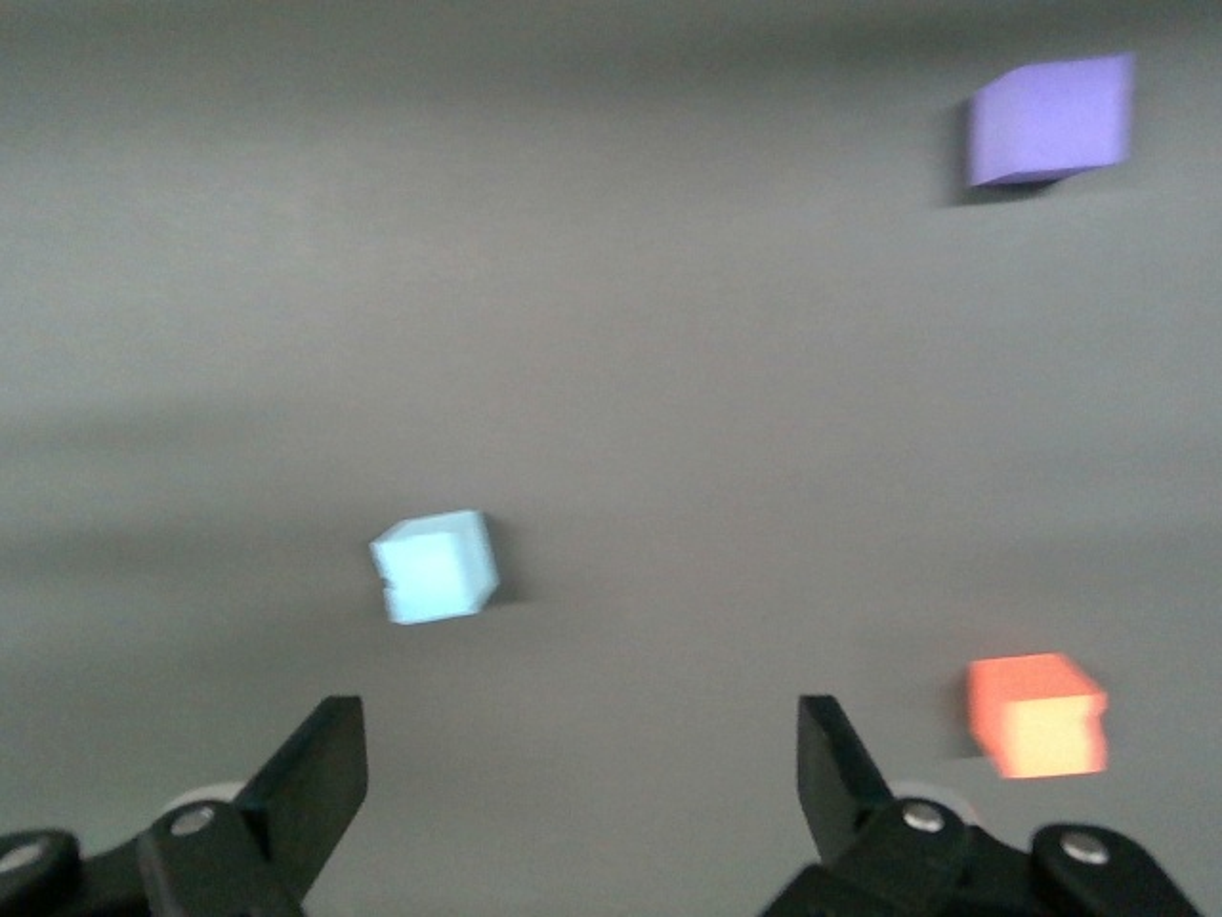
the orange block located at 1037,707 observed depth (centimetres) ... 51.8
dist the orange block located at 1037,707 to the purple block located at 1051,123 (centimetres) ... 38.6
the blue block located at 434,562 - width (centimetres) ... 8.3
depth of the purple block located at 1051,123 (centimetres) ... 43.4
